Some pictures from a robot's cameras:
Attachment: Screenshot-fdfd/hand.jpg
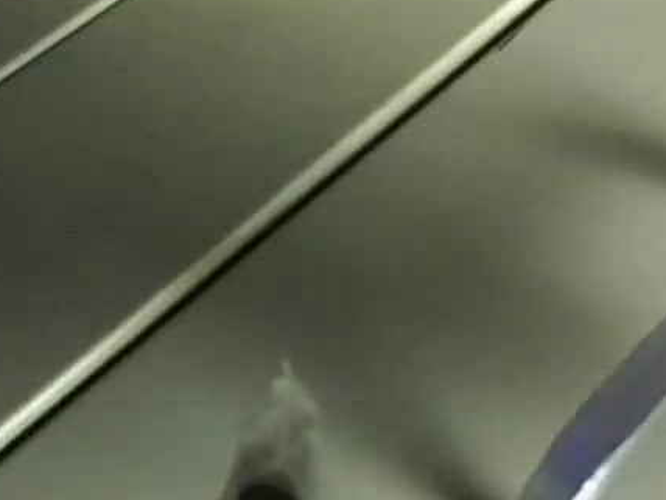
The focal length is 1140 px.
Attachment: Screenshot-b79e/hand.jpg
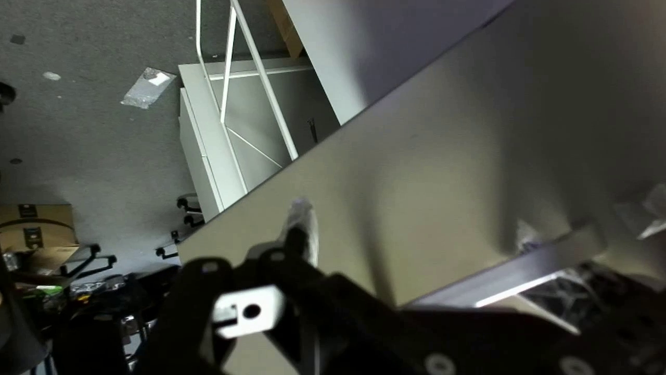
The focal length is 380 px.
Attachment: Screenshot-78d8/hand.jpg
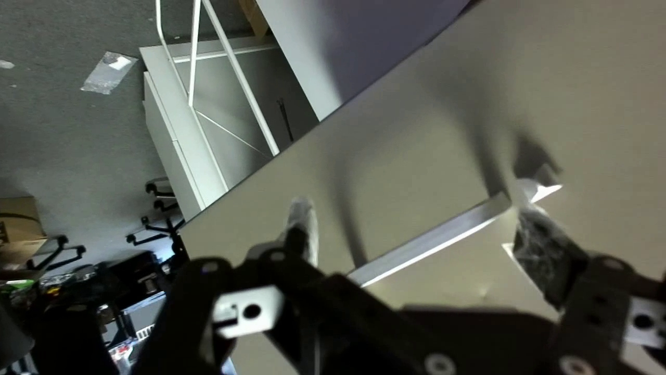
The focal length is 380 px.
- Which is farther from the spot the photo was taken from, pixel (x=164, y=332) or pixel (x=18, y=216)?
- My answer is pixel (x=18, y=216).
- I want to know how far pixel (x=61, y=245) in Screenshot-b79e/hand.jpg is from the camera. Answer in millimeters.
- 1682 millimeters or so.
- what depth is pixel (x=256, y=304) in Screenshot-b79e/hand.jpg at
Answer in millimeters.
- Pixel (x=256, y=304) in Screenshot-b79e/hand.jpg sits about 110 millimeters away.
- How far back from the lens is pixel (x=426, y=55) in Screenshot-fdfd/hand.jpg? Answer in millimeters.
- Pixel (x=426, y=55) in Screenshot-fdfd/hand.jpg sits about 279 millimeters away.
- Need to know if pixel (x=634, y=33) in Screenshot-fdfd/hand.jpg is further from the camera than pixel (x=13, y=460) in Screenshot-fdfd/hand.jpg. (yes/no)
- Yes.
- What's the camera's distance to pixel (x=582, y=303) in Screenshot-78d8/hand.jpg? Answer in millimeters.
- It's about 89 millimeters away.
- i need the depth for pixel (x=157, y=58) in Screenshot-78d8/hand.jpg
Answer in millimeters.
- It's about 1250 millimeters away.
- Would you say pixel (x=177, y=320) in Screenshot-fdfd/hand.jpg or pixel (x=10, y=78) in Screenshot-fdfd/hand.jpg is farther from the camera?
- That would be pixel (x=10, y=78) in Screenshot-fdfd/hand.jpg.
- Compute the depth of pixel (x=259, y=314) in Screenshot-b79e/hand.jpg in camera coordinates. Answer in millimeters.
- The camera is 112 millimeters from pixel (x=259, y=314) in Screenshot-b79e/hand.jpg.
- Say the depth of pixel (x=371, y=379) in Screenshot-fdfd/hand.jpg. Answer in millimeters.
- 225 millimeters or so.
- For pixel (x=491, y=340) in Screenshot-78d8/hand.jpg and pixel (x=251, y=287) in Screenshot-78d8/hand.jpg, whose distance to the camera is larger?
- Farther: pixel (x=251, y=287) in Screenshot-78d8/hand.jpg
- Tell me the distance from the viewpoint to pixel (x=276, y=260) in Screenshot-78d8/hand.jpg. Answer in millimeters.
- I'd estimate 115 millimeters.
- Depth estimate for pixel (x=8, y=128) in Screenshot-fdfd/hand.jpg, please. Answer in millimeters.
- 287 millimeters, roughly.
